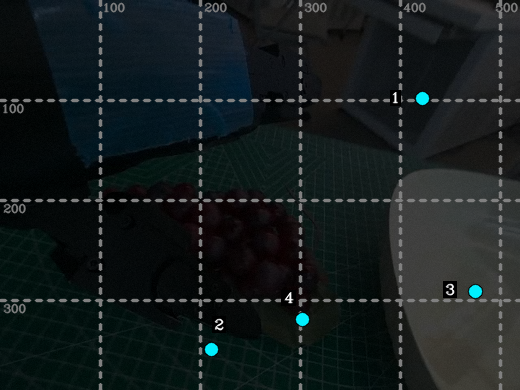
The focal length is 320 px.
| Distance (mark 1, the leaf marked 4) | 1406 mm |
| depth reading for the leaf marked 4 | 194 mm |
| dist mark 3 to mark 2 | 214 mm |
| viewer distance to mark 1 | 1332 mm |
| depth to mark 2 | 187 mm |
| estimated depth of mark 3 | 254 mm |
